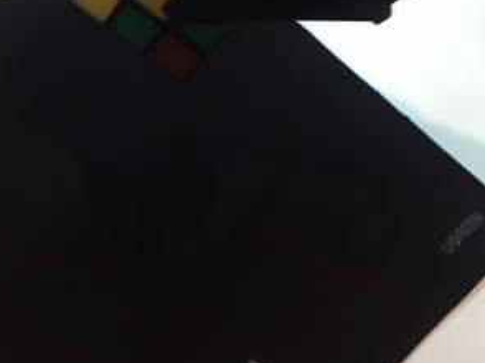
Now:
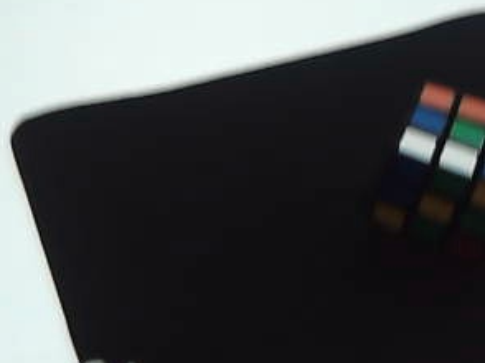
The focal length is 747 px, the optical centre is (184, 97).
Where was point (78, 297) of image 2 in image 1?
out of view
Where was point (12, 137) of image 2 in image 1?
out of view
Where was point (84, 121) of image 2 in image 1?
out of view
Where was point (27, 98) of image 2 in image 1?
out of view
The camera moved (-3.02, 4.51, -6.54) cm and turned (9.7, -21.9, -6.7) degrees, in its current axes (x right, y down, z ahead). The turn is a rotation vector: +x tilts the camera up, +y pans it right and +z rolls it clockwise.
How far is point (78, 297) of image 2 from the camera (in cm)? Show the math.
Same point in image 1: out of view, so can't triangulate
Depth ≈ 35.8 cm
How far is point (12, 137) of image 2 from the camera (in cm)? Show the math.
Same point in image 1: out of view, so can't triangulate
Depth ≈ 43.7 cm
